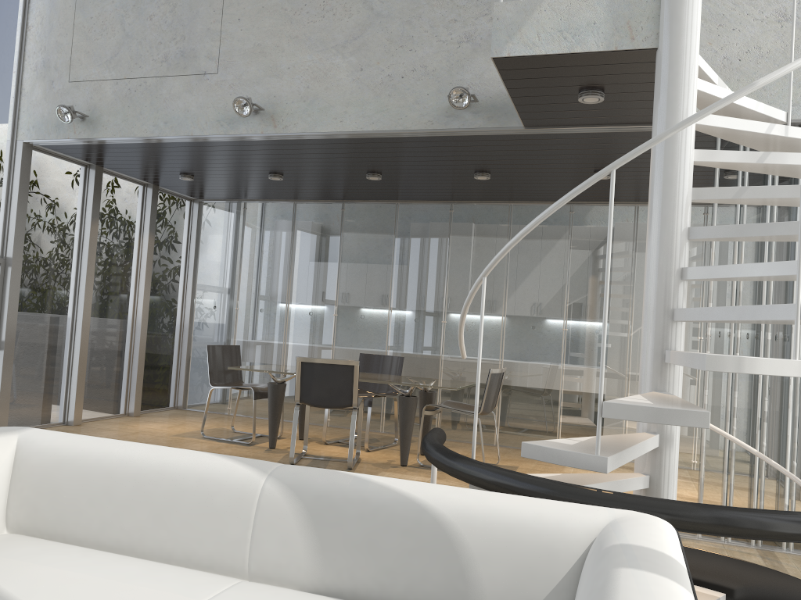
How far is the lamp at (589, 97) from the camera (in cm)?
415.4
